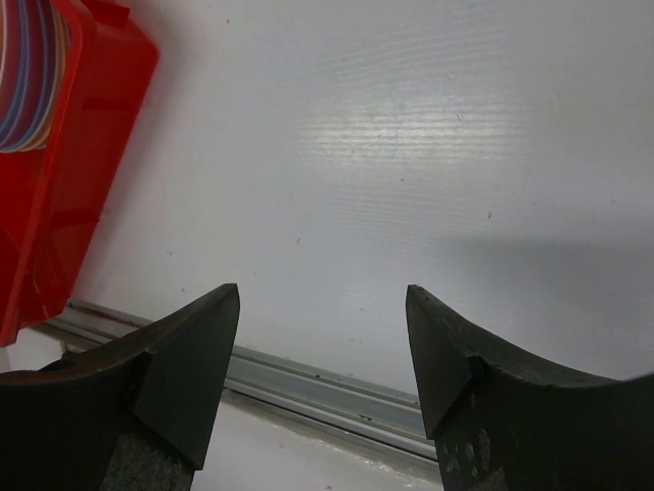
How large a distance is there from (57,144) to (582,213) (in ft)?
1.266

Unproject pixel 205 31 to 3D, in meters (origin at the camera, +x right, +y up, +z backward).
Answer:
(-0.105, 0.171, -0.321)

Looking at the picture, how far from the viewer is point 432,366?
0.107 meters

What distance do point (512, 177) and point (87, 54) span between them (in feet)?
1.004

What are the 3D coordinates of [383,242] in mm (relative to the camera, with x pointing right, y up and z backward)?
(33, 0, -280)

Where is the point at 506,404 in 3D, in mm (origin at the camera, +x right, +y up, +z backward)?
(26, -25, -61)

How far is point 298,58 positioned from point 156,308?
30.3 centimetres

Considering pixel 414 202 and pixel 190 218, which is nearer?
pixel 414 202

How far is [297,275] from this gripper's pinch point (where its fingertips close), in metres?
0.177

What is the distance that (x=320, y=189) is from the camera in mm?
297

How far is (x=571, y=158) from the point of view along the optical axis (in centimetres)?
21.3

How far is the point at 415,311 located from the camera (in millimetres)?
129

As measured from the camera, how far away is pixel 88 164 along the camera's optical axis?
0.375 metres

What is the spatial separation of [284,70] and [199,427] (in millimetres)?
254

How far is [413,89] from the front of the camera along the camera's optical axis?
248 millimetres

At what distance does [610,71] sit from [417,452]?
0.927 ft

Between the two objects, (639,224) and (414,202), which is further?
(414,202)

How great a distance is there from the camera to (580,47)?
0.659ft

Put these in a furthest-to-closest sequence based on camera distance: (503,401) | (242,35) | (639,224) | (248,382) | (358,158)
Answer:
(248,382)
(242,35)
(358,158)
(639,224)
(503,401)

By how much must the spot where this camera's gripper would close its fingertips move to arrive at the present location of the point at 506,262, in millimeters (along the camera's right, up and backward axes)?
(108, 7, -91)

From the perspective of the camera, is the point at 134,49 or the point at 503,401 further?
the point at 134,49

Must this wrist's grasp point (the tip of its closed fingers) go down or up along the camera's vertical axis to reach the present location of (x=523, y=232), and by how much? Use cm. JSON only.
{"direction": "up", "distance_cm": 2.5}

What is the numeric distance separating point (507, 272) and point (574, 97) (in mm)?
102

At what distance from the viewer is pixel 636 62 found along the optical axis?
19.2 cm

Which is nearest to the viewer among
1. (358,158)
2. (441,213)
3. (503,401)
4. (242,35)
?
(503,401)

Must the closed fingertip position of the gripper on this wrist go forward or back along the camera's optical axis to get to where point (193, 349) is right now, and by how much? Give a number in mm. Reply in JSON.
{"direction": "back", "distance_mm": 47}

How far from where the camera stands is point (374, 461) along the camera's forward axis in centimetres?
32.1
